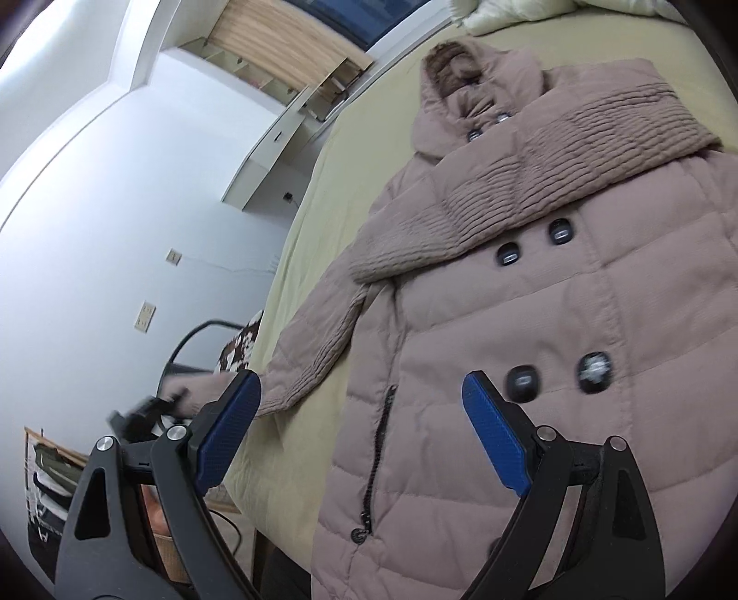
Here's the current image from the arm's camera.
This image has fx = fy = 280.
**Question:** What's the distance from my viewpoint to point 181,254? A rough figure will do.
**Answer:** I'd estimate 1.55 m.

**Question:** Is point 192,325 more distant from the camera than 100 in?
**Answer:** No.

